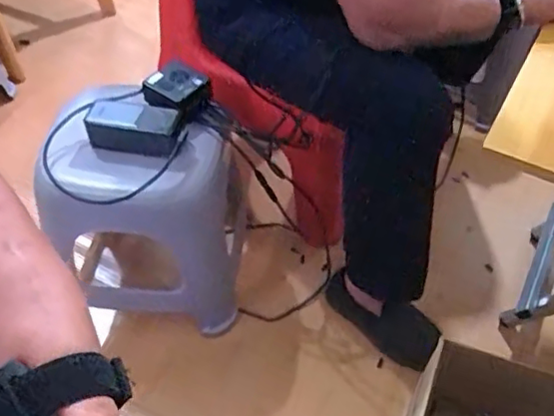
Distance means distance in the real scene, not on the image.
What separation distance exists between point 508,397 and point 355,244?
325mm

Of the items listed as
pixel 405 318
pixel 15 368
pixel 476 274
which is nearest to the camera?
pixel 15 368

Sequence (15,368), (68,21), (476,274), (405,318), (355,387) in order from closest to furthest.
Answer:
1. (15,368)
2. (355,387)
3. (405,318)
4. (476,274)
5. (68,21)

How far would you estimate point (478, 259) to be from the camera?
1142mm

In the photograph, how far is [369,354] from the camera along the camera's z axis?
1.047 m

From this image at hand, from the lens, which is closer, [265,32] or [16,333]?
[16,333]

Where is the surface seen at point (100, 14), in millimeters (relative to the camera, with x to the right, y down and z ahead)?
(-539, -592, 1935)

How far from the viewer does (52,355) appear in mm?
282

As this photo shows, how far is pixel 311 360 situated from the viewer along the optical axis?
96.7 centimetres

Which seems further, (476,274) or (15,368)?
(476,274)

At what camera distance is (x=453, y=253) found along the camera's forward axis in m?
1.156

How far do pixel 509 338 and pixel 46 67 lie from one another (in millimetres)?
1510

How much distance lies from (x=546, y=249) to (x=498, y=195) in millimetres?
154

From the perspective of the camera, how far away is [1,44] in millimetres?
1567

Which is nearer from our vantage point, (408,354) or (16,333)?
(16,333)

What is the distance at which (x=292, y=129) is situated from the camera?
1029mm

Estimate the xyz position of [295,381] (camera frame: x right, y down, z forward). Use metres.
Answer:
(0.030, 0.271, 0.962)

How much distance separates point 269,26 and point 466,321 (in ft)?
2.083

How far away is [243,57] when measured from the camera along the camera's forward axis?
1.060 meters

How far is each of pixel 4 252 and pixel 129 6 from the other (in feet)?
6.681

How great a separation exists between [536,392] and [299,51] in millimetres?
608

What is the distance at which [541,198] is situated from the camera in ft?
3.973

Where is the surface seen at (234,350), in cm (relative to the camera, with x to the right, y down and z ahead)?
(-7.0, 23.4, 101.6)
